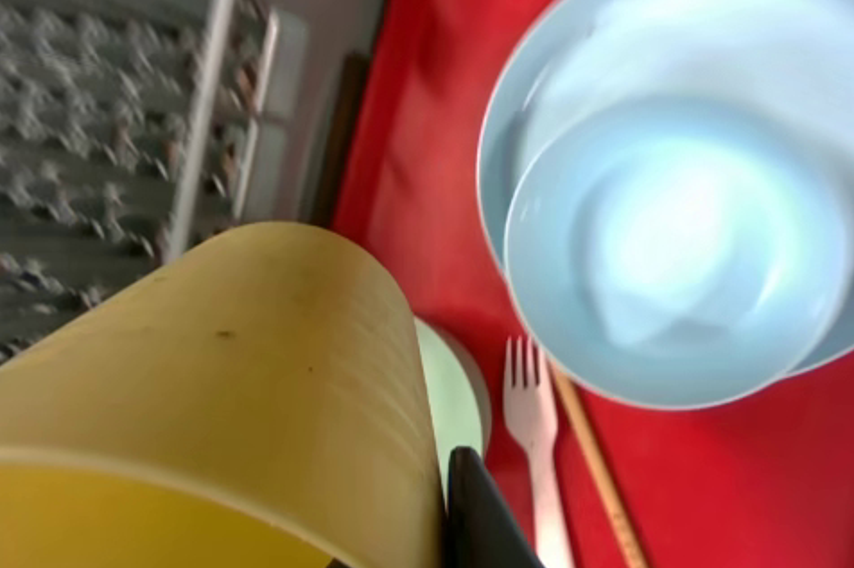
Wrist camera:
> Suppose the arm on whichever side of the frame is closer handles the pale blue bowl seen at (682,233). Is that the left-side arm?
No
> The round plate seen at (786,29) should sit in the middle of the final image. Adding canvas is not allowed, only trimming: which side, left or right?
Left
> If a printed copy of the photo were rotated by 180 degrees twice, where would the yellow cup be, right or left?
Left
> Moving the yellow cup away from the photo's centre by pulling: which side is the puller on, right or left?
Left
> To tow the round plate seen at (786,29) closer to the centre of the photo, which side of it should the rope be tied to, left or right?
Left
> In standard image coordinates, is the x value of the pale blue bowl seen at (682,233) less than half the image width?
No
